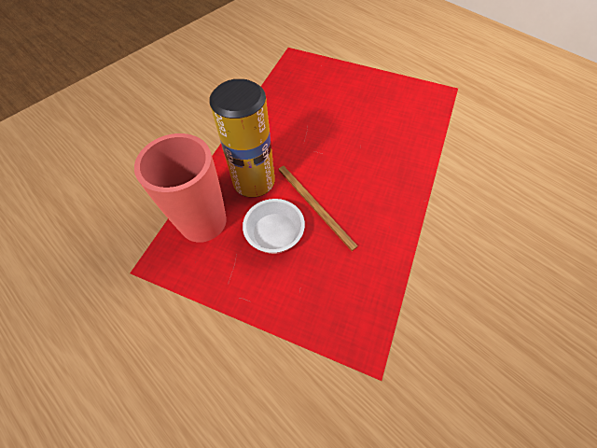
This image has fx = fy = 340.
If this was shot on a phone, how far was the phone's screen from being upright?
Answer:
60 degrees
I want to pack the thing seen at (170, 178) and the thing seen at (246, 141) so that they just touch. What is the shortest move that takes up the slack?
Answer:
2.0 centimetres
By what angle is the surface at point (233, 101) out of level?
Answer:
0 degrees
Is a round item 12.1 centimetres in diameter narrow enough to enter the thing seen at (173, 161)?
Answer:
Nope
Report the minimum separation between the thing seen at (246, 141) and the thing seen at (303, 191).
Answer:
0.9 centimetres
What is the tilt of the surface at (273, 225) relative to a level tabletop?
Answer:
0 degrees
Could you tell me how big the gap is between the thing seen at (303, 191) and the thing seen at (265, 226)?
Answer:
2.5 centimetres
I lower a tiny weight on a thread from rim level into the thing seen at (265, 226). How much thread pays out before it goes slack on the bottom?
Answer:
1.7 centimetres
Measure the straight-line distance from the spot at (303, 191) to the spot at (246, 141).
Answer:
11.1 centimetres
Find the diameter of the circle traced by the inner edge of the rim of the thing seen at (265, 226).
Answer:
6.1 centimetres
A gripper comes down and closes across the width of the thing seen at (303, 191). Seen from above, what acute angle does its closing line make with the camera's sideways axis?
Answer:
36 degrees
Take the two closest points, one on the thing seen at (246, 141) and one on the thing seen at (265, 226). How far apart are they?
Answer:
1.8 centimetres
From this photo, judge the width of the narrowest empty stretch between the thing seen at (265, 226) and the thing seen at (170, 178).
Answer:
2.4 centimetres
